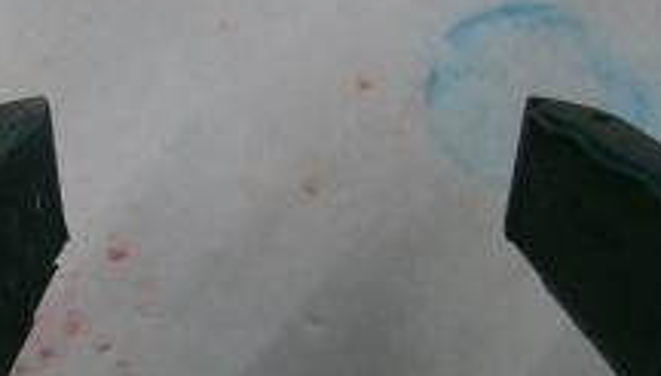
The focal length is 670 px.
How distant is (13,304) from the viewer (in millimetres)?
86

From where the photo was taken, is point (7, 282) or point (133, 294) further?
point (133, 294)

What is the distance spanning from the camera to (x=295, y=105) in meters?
0.157

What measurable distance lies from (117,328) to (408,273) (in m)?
0.062

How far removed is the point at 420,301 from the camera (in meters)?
0.134

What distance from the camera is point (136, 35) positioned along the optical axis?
17.3 cm

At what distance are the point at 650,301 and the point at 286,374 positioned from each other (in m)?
0.071

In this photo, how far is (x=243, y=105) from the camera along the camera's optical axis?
0.521ft

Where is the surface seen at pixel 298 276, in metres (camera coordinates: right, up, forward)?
(-0.007, -0.018, 0.139)

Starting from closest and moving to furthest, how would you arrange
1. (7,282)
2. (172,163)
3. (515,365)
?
(7,282) → (515,365) → (172,163)

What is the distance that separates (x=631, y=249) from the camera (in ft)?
0.279

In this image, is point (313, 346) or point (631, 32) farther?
point (631, 32)

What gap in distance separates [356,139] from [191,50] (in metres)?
0.051

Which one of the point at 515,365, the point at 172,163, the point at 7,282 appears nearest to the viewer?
the point at 7,282

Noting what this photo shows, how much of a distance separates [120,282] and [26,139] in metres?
0.057

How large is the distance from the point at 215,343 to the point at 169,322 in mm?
11

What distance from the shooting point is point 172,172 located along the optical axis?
0.153 meters

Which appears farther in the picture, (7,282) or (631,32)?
(631,32)

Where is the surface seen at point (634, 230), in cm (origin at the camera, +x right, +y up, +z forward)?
(3.6, -0.5, 8.4)

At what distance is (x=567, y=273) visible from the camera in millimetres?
98

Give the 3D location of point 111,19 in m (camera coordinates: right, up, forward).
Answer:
(-0.060, 0.046, 0.176)

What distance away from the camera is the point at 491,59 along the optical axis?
0.513ft

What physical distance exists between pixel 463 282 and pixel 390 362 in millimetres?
21
